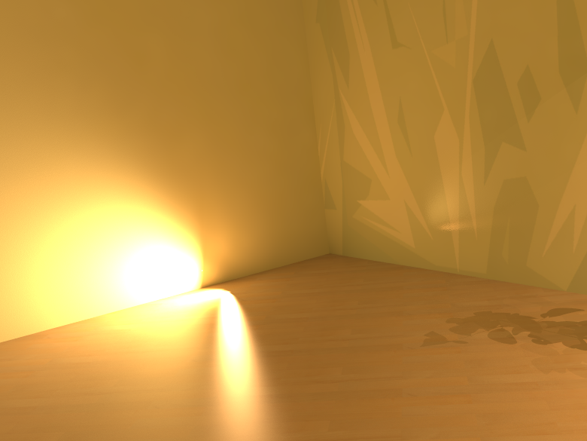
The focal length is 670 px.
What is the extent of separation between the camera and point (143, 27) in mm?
3319

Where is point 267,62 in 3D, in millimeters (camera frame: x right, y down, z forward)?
(-143, -874, 3743)

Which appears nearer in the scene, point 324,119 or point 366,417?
point 366,417

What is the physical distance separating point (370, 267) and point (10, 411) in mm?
1973

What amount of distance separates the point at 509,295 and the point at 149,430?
163 cm

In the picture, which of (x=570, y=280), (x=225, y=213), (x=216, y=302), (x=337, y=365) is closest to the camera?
(x=337, y=365)

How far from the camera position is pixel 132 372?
96.2 inches

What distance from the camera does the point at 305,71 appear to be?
3894 millimetres

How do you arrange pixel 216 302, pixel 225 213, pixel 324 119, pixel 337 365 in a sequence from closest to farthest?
pixel 337 365 → pixel 216 302 → pixel 225 213 → pixel 324 119

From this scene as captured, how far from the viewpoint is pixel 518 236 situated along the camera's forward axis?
115 inches

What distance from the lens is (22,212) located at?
3.05 m

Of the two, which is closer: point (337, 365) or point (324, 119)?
point (337, 365)

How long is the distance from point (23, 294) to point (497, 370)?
2.12 m

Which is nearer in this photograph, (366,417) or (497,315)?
(366,417)

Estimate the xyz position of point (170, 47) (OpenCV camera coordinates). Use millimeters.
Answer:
(-617, -869, 3407)

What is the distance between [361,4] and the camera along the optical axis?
3.46m

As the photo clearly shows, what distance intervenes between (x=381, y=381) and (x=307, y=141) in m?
2.09

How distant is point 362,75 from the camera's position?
355cm

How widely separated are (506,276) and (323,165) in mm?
1368

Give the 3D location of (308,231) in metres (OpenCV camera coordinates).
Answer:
(0.09, 0.06, 3.98)

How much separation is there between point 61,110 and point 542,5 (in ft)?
7.01

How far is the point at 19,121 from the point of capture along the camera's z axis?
3017 millimetres

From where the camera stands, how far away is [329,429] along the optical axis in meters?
1.81
